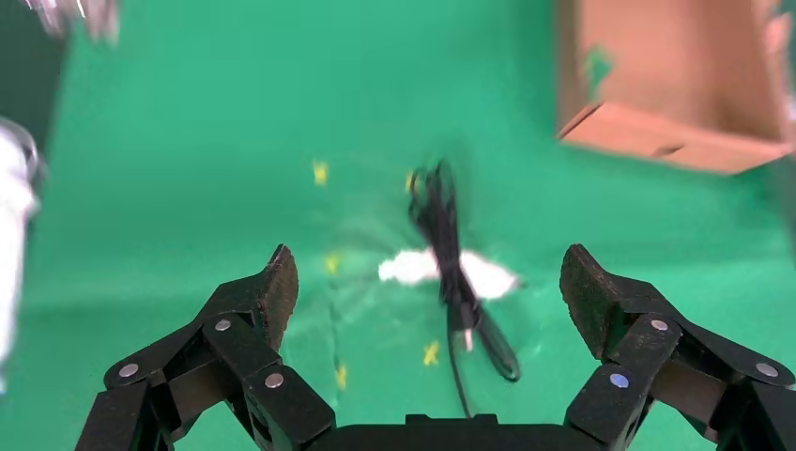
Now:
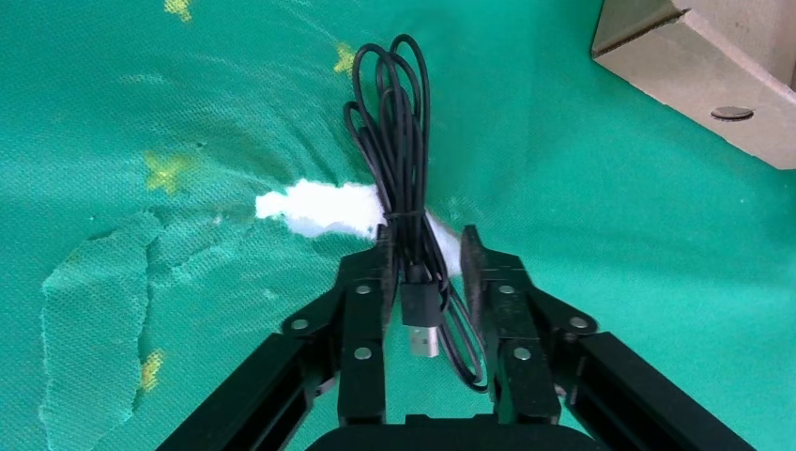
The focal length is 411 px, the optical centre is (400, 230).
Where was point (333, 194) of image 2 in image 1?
[420, 256]
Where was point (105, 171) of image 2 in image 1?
[301, 268]
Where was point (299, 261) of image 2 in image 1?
[408, 300]
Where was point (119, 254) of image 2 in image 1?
[316, 311]
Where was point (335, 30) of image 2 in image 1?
[401, 165]
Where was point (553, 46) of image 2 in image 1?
[532, 138]
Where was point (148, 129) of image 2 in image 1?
[318, 242]
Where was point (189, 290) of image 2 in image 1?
[354, 326]
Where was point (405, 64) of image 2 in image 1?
[445, 174]
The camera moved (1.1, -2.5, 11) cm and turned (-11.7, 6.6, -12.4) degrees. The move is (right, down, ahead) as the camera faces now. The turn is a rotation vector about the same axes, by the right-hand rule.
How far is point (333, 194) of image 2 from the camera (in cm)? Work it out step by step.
Same point in image 1: (420, 256)
Lens distortion: small
With the camera's turn undone = (420, 256) rotated by (11.7, -6.6, 12.4) degrees = (376, 171)
Parallax in x = 376 - 333 = 43 px
Pixels from centre = 376 - 400 = -24 px
Depth = (focal length * move right - pixels from centre * move ahead) / parallax = (411 * 1.1 - (-24) * 11) / 43 = (452.1 - (-264)) / 43 = 716.1 / 43 = 16.7 cm
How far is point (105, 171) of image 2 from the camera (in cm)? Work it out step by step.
Same point in image 1: (301, 268)
Lens distortion: small
With the camera's turn undone = (301, 268) rotated by (11.7, -6.6, 12.4) degrees = (252, 156)
Parallax in x = 252 - 105 = 147 px
Pixels from centre = 252 - 400 = -148 px
Depth = (focal length * move right - pixels from centre * move ahead) / parallax = (411 * 1.1 - (-148) * 11) / 147 = (452.1 - (-1628)) / 147 = 2080.1 / 147 = 14.2 cm
